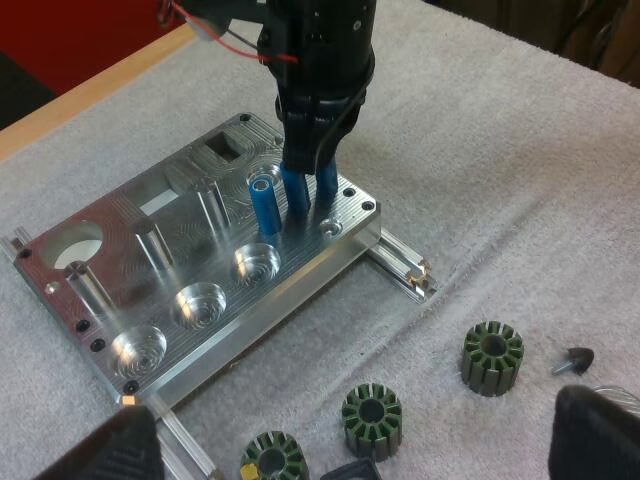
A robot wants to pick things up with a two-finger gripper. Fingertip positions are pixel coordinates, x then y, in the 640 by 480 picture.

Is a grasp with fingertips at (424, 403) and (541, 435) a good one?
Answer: No

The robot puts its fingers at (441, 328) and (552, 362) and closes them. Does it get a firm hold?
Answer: Yes

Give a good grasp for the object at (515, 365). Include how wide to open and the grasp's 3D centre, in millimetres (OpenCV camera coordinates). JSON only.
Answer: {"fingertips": [[447, 353], [533, 378]], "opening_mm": 61, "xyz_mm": [113, 82, 439]}

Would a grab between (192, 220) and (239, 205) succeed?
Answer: Yes

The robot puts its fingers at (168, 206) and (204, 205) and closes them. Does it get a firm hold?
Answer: No

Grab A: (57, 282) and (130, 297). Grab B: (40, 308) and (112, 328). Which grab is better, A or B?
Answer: A

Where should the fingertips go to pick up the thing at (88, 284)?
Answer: [[76, 315], [104, 274]]

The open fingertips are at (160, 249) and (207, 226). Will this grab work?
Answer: No

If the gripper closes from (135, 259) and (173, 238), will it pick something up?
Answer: Yes

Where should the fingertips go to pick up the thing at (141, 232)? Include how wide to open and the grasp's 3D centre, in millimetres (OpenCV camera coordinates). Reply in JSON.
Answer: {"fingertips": [[132, 264], [181, 241]], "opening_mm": 38, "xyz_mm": [-130, 1, 454]}

